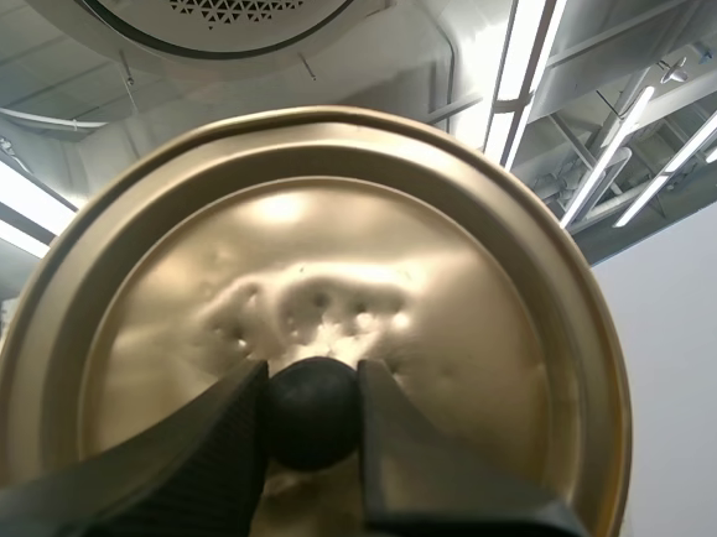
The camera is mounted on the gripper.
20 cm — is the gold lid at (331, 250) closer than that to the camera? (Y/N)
Y
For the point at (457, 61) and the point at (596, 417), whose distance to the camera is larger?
the point at (457, 61)
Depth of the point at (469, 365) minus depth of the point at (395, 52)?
-156.2 cm
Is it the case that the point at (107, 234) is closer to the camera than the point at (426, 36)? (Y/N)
Y
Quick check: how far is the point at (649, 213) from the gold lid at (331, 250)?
433.8 cm
